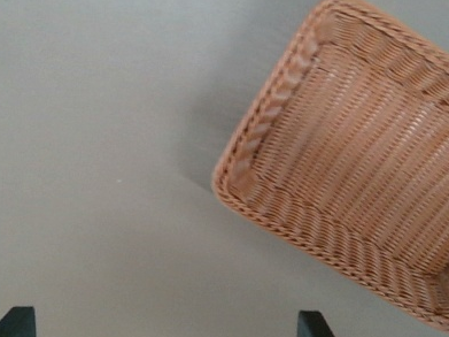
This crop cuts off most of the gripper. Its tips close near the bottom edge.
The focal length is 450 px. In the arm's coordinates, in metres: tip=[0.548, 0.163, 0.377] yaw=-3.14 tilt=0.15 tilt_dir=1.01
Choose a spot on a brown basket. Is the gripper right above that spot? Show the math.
Brown basket: at (272, 102)
Going straight down, the gripper lands at: (213, 148)
Error right in the image ≈ 0.065 m
Error up in the image ≈ 0.059 m
Image right, in the arm's axes = (cos(yaw), sin(yaw)) = (cos(-3.14), sin(-3.14)) = (-1.000, -0.002)
Image up, in the arm's axes = (-sin(yaw), cos(yaw)) = (0.002, -1.000)
Move = error right × image right + error up × image up = 0.065 × (-1.000, -0.002) + 0.059 × (0.002, -1.000) = (-0.065, -0.059) m
New position = tip + move = (0.548, 0.163) + (-0.065, -0.059) = (0.483, 0.104) m
Distance to move = √((-0.065)² + (-0.059)²) = 0.088 m
Lined up (within 0.02 m)? 0.088 ≥ 0.02, so no
